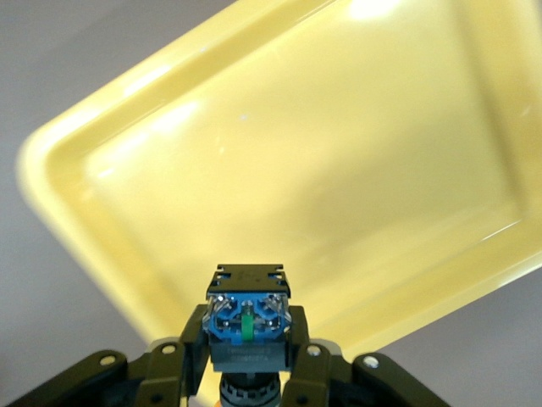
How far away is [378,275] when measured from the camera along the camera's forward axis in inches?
10.87

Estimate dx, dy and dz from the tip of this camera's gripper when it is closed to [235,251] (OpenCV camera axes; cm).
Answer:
(-2.0, -2.3, 9.8)

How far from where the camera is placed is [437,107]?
0.239 meters

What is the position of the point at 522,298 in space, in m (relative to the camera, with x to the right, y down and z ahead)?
(0.224, 0.083, 0.291)

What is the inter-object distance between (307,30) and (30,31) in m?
0.181

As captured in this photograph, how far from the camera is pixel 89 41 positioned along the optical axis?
21.5cm

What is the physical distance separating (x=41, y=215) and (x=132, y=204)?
0.229 ft

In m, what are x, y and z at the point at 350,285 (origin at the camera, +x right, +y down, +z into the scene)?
(0.065, 0.068, 0.277)

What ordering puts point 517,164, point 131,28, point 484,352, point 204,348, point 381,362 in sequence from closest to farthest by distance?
point 381,362
point 204,348
point 131,28
point 517,164
point 484,352

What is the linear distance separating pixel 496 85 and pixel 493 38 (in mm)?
32

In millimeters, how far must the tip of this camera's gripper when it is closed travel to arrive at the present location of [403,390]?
84

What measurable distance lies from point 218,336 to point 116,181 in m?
0.157

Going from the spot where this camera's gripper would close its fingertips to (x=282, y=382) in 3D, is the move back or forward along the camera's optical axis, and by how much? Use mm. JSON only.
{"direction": "forward", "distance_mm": 25}

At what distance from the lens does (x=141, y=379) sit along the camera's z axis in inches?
4.25

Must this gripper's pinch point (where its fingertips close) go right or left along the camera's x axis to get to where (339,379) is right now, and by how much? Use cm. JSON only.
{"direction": "right", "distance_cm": 3.3}

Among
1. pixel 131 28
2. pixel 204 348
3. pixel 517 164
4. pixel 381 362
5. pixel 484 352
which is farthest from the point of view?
pixel 484 352

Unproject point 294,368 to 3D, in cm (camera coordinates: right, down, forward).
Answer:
(0.7, 5.3, 10.7)

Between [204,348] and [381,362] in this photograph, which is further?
[204,348]

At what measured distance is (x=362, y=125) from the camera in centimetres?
24.0

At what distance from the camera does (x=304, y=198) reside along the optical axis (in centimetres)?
25.2

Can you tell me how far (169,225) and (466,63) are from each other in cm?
24.8

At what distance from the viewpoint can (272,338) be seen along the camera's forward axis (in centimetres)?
13.8

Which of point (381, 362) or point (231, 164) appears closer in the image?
point (381, 362)

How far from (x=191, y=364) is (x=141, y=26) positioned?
20.8cm

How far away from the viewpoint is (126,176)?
0.788 ft

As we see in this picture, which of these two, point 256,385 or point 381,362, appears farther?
point 256,385

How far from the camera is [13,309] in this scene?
26.6 centimetres
